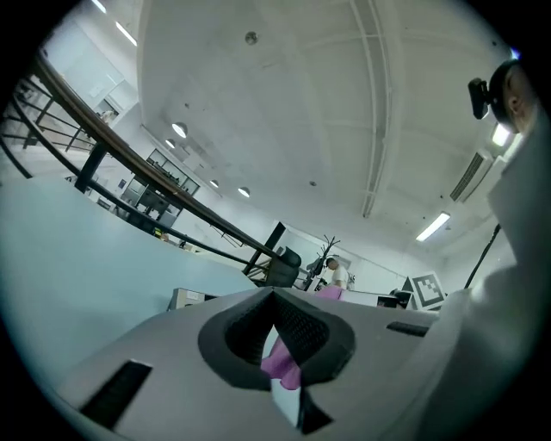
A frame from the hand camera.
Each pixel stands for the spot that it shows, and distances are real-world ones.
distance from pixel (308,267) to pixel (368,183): 7.9 feet
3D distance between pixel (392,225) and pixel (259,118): 16.3 feet
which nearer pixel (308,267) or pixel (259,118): pixel (308,267)
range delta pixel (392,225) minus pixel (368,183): 2.3 feet
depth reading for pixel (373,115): 4.6 feet
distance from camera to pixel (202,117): 10.7 feet
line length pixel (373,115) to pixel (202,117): 15.2 feet
